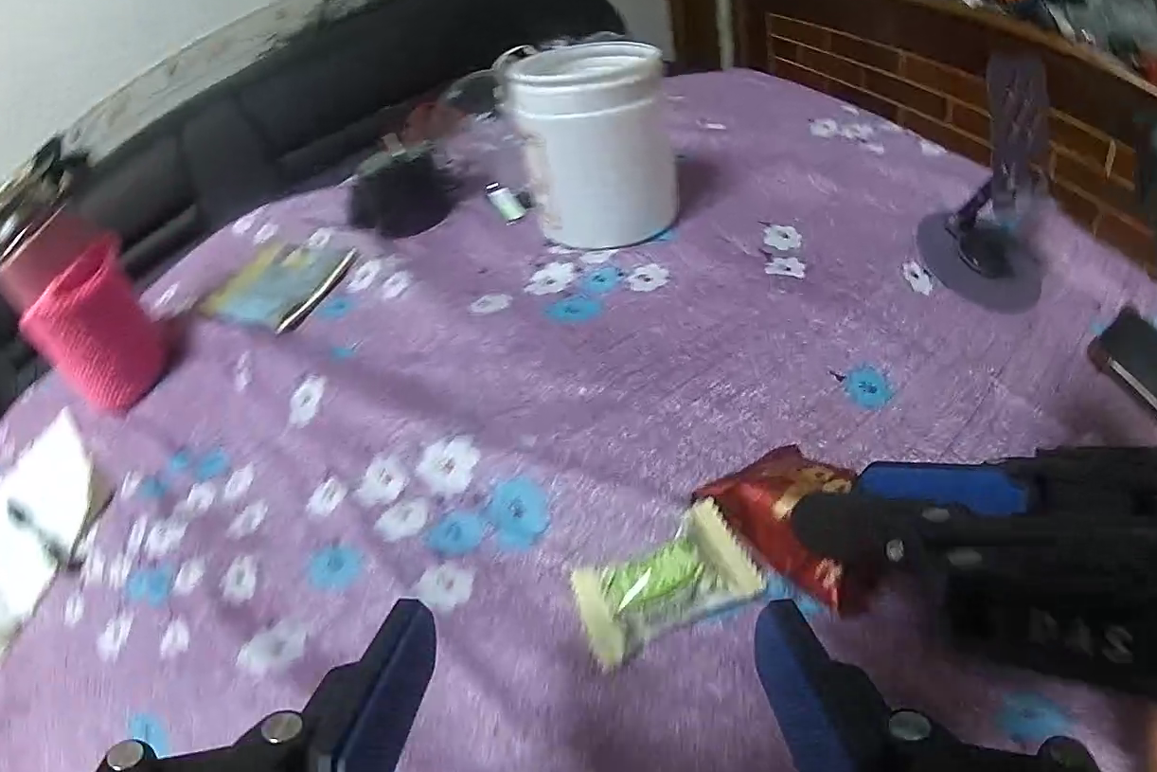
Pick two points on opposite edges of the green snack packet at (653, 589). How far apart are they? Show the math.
Physical size: about 5.4 cm
Endpoints: (585, 627), (737, 543)
Size in pixels = sqrt((737 - 585)^2 + (627 - 543)^2) = 174 px
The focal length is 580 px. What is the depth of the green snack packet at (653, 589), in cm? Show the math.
Depth = focal length * physical size / size in pixels = 580 * 5.4 / 174 = 18.0 cm
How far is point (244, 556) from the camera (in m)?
0.212
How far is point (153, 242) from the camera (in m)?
0.902
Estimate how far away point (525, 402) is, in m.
0.244
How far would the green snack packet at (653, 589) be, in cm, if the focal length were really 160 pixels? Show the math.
Depth = focal length * physical size / size in pixels = 160 * 5.4 / 174 = 5.0 cm
